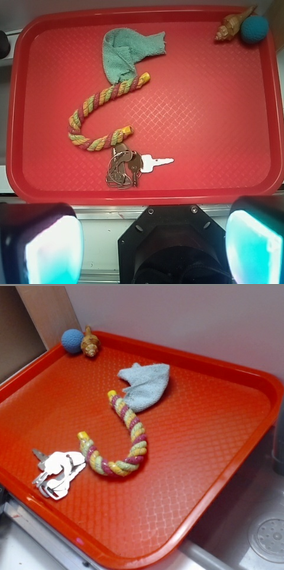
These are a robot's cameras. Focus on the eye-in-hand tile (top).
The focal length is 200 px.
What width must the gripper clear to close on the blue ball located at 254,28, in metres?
0.040 metres
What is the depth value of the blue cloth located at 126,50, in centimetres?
28.3 centimetres
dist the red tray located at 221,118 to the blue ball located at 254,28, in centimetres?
13.7 centimetres
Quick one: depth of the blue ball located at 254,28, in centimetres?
26.5 centimetres
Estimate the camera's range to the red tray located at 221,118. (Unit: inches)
11.3 inches
